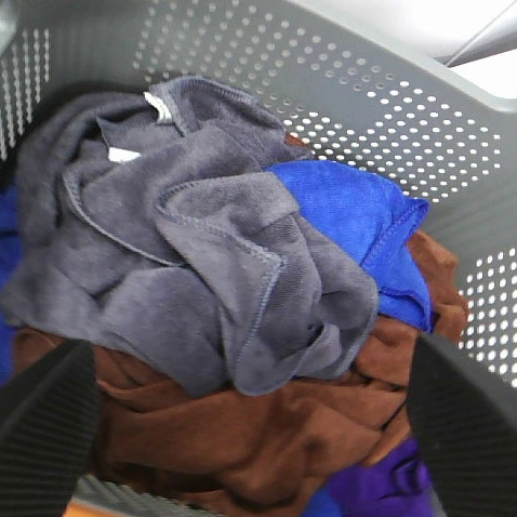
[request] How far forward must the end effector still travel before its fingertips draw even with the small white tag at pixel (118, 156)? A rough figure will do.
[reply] 21 centimetres
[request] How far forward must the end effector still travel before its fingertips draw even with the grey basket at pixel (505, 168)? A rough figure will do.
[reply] 25 centimetres
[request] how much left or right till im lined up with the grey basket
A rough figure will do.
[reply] 18 centimetres to the right
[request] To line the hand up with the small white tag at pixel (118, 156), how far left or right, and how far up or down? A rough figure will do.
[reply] 8 centimetres to the left, then 0 centimetres up
